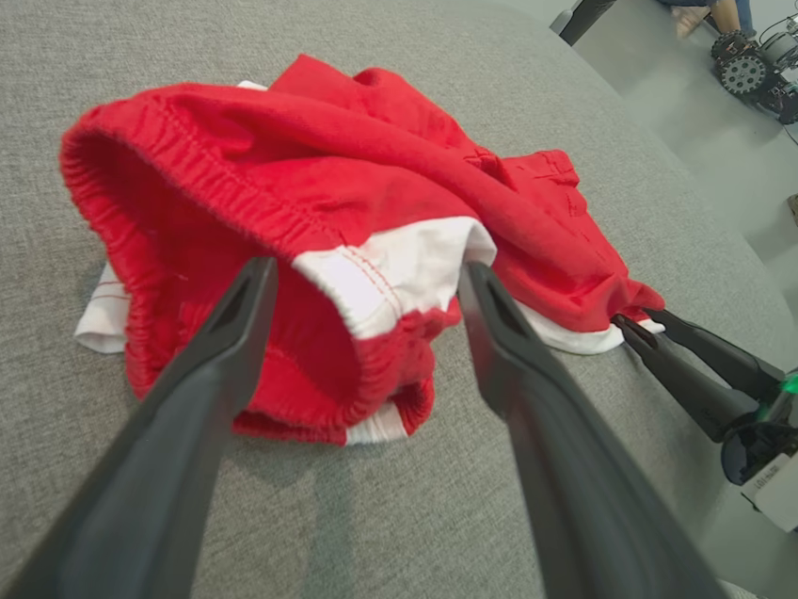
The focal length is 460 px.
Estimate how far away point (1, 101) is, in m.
0.17
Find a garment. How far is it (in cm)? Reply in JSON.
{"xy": [322, 173], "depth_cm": 11.8}
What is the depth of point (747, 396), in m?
0.22
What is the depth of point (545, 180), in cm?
27.6
